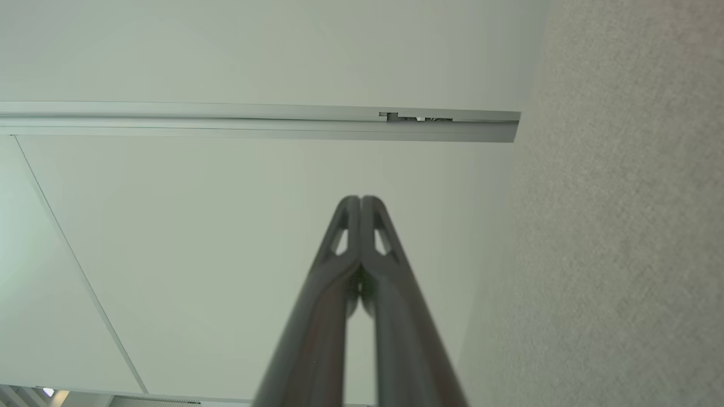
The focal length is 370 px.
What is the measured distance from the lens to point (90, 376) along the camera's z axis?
123.9 cm

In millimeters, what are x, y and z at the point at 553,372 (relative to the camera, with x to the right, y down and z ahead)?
(149, 132, 289)

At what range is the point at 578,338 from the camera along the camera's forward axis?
25.4 centimetres

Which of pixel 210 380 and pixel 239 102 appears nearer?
pixel 239 102

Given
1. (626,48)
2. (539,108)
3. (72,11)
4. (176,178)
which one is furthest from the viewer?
(176,178)

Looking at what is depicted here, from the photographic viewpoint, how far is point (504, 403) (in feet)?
1.32

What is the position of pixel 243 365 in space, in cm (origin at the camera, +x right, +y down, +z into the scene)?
(-37.5, 50.9, 118.2)

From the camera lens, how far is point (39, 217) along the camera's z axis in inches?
33.85

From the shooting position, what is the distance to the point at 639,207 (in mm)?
194

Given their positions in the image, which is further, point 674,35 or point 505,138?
point 505,138

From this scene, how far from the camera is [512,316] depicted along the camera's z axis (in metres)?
0.39

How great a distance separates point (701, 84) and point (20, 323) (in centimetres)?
156.4

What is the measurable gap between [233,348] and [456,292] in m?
0.69

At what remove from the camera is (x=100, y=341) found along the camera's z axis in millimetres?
1126

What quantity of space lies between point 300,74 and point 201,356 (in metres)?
0.95

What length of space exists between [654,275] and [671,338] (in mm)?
30

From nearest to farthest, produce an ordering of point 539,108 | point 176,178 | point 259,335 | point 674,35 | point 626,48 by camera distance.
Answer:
point 674,35 → point 626,48 → point 539,108 → point 176,178 → point 259,335

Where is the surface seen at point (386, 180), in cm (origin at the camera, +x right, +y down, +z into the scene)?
(5.0, -4.9, 77.5)

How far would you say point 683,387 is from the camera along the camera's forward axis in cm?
16.5

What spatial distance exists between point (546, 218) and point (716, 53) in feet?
0.58

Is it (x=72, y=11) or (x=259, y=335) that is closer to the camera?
(x=72, y=11)

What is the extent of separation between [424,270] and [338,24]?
23.02 inches

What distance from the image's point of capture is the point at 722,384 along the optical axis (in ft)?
0.48
